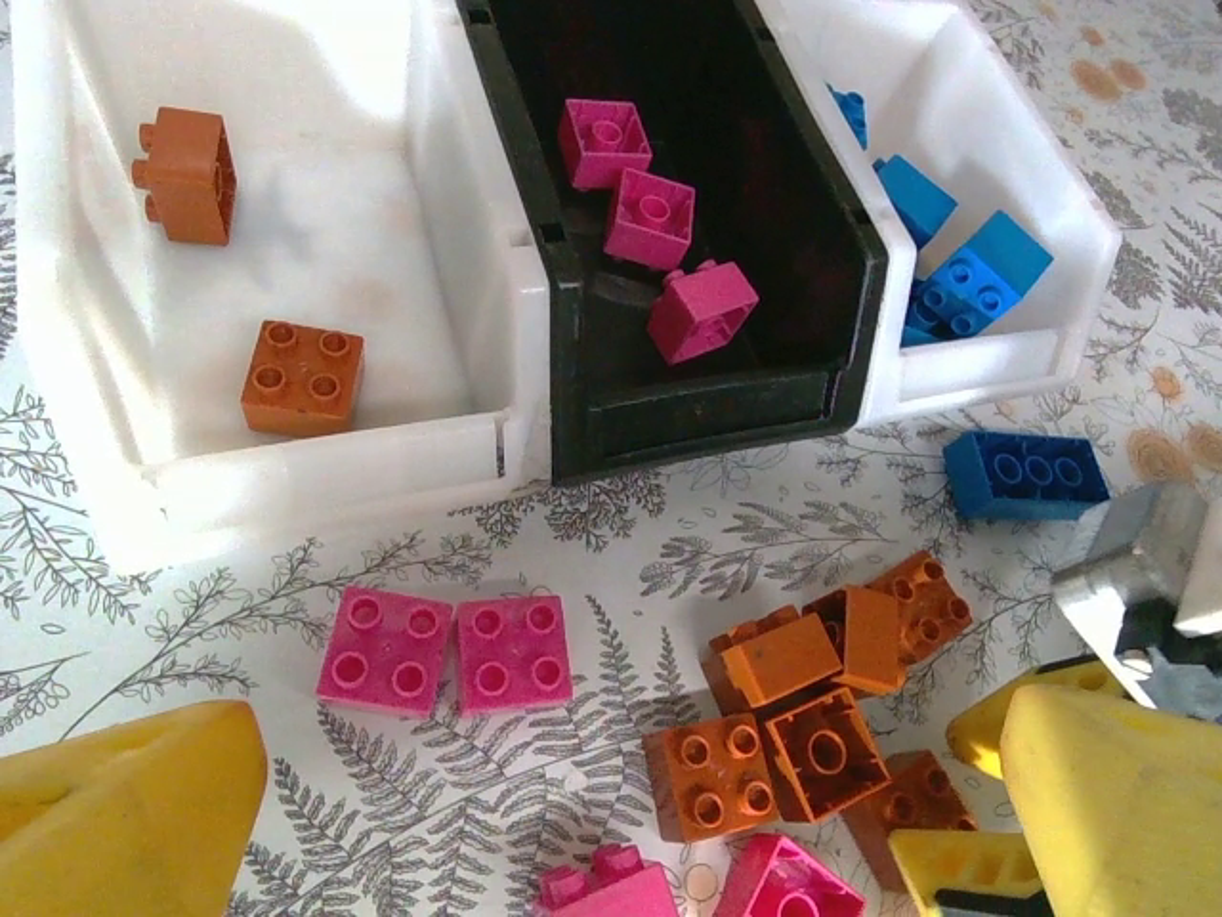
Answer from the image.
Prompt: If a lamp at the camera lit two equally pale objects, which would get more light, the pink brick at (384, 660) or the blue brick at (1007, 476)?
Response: the pink brick

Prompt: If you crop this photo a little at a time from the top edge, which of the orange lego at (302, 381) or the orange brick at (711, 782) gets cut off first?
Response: the orange lego

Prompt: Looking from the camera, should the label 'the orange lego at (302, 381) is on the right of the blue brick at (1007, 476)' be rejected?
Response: yes

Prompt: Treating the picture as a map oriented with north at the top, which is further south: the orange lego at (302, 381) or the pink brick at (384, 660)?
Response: the pink brick

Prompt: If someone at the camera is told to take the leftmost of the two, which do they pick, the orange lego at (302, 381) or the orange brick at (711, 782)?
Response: the orange lego

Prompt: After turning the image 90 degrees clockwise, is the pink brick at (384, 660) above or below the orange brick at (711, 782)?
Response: above

